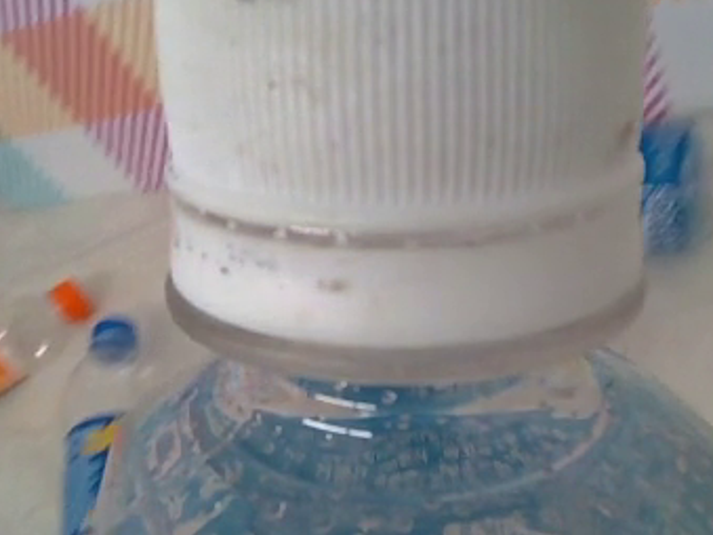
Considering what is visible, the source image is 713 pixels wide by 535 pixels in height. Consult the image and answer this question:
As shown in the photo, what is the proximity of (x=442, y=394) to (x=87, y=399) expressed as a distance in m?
0.546

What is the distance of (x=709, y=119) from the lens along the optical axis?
480 mm

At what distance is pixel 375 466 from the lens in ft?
0.259

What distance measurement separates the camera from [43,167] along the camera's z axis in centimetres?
73.5

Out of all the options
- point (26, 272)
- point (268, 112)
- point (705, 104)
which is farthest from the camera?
point (26, 272)

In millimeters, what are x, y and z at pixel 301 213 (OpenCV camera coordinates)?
(-5, -5, 73)

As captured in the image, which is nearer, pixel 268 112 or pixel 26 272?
pixel 268 112

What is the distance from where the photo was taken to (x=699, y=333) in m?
0.398

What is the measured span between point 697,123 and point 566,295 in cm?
45.4

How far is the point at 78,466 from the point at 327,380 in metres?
0.418

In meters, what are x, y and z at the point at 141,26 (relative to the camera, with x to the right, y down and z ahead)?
(-0.141, -0.158, 0.566)

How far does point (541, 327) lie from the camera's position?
0.077m

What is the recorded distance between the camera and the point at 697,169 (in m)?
0.396

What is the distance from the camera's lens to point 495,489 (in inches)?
3.04

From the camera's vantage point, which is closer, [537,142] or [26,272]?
[537,142]

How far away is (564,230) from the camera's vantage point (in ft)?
0.248

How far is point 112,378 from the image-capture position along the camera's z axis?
1.920 ft

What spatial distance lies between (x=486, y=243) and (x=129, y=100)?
598 millimetres

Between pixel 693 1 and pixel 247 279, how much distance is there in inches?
16.78

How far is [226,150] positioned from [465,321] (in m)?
0.026

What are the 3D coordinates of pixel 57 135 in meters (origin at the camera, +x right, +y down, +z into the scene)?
(-0.241, -0.105, 0.691)

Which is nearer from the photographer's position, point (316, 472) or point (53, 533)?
point (316, 472)

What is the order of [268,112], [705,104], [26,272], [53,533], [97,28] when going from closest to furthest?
[268,112]
[705,104]
[53,533]
[97,28]
[26,272]
